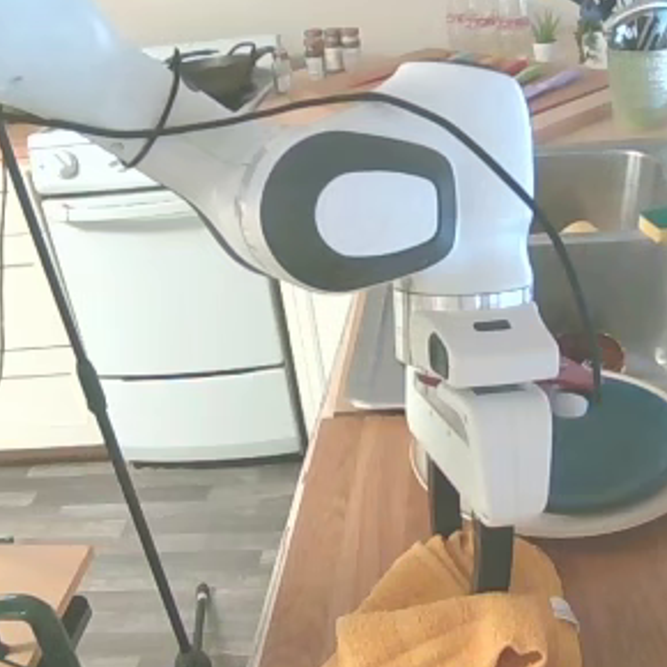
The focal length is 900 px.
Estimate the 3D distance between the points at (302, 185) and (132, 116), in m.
0.138
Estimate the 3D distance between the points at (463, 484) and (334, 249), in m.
0.165
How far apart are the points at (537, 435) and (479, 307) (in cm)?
8.5
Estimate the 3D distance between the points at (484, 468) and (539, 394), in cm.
5.2
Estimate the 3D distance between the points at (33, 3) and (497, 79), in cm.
24.3
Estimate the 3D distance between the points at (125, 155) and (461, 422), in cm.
25.9
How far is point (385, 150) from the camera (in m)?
0.474
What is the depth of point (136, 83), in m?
0.528
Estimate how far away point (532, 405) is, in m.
0.498
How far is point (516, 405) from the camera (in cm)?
49.6
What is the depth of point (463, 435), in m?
0.535
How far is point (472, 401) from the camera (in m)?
0.495
